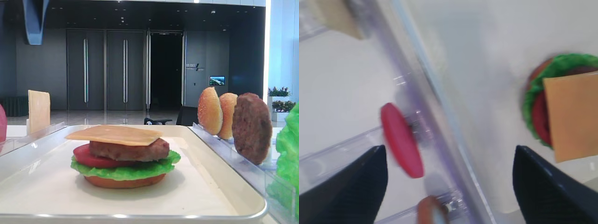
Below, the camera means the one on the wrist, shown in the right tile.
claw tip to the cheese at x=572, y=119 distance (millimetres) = 156
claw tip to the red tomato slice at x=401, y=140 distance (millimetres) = 102
